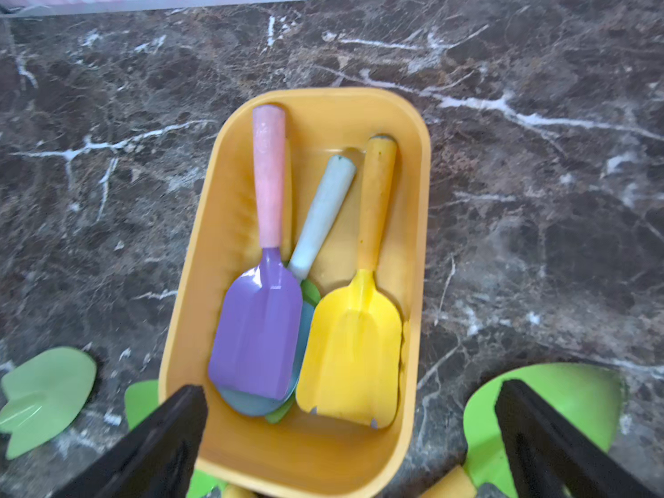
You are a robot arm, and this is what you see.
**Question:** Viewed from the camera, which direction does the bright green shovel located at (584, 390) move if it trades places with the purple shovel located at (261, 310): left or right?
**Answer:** left

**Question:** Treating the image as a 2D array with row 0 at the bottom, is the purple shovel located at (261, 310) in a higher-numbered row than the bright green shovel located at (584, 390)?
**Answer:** yes

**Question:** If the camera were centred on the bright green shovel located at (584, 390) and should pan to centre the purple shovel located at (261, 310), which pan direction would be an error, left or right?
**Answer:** right

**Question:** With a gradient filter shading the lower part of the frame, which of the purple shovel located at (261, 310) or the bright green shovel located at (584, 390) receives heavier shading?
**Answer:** the bright green shovel

